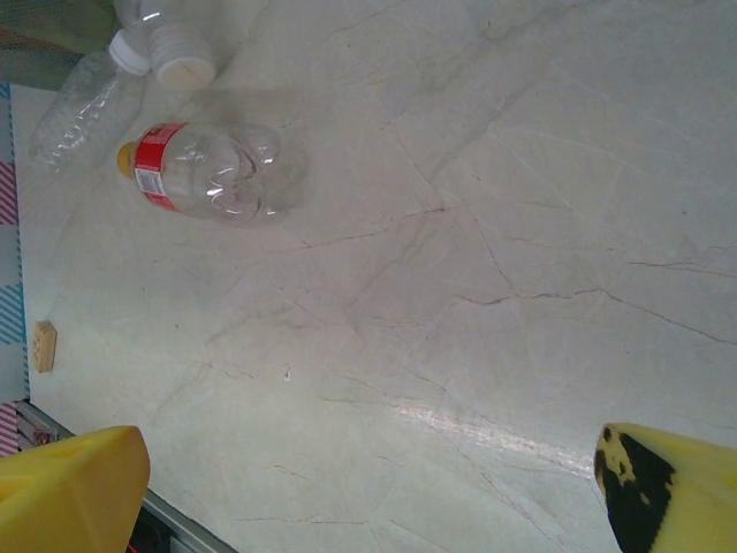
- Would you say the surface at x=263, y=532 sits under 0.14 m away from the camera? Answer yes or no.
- No.
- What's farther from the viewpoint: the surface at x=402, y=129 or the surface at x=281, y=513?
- The surface at x=281, y=513.
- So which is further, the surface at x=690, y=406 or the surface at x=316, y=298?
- The surface at x=316, y=298.
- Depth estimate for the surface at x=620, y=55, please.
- 0.181 m.
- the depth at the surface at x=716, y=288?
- 0.169 m.
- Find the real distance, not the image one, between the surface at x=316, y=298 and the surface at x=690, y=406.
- 0.199 m.
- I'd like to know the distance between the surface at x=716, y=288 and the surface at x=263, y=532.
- 0.334 m.
